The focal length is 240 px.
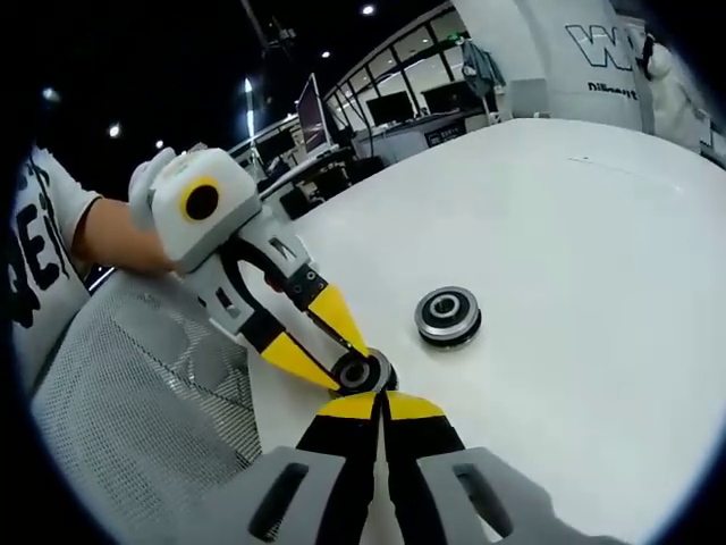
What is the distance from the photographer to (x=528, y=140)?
1.462ft

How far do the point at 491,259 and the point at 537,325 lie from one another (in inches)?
3.14

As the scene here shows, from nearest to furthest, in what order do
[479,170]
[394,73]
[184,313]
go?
[184,313], [479,170], [394,73]

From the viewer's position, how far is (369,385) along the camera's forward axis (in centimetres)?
12.7

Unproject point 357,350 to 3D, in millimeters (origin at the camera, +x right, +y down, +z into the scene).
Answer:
(-9, 43, 139)

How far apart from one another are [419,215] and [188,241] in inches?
10.93

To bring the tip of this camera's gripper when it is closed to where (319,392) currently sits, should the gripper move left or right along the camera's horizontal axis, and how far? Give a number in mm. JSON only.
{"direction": "left", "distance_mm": 44}

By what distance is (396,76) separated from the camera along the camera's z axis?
9.592ft

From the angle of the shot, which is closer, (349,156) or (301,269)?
(301,269)

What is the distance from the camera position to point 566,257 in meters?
0.151

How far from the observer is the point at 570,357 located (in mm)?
98

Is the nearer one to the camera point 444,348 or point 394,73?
point 444,348

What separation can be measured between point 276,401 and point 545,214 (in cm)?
31.7

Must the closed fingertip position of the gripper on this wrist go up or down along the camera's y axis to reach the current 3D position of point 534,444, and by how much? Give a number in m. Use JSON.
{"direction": "down", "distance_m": 0.018}

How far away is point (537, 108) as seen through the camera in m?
1.297

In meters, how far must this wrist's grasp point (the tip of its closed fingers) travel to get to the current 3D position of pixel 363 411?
0.039

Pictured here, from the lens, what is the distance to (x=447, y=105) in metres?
1.931

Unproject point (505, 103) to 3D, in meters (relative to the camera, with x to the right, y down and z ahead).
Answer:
(1.206, -1.600, 1.512)

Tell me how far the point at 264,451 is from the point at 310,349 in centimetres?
9.8

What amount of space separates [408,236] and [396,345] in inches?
5.96

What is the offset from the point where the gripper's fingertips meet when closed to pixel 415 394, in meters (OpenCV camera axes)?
(0.021, 0.007, 0.004)

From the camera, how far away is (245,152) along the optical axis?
13.408ft

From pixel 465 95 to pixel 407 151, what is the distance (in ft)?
2.869

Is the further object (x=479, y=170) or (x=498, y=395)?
(x=479, y=170)

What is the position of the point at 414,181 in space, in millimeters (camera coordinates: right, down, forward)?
(82, -195, 448)

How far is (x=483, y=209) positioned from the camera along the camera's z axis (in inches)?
10.26

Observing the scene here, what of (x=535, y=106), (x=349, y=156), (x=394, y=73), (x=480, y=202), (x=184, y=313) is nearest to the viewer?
(x=184, y=313)
